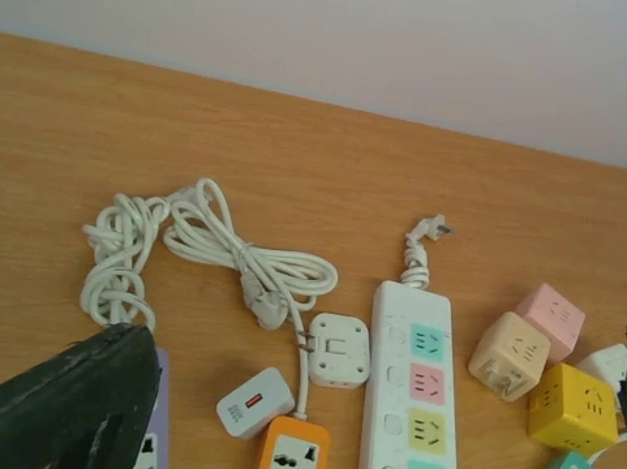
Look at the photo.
the cube located at (545, 308) depth (from camera): 543 millimetres
the white square adapter located at (263, 397) camera depth: 372 millimetres
grip width for the white square adapter located at (263, 397): 34 millimetres
range the white square adapter located at (263, 397) to the cube located at (545, 308): 313 millimetres
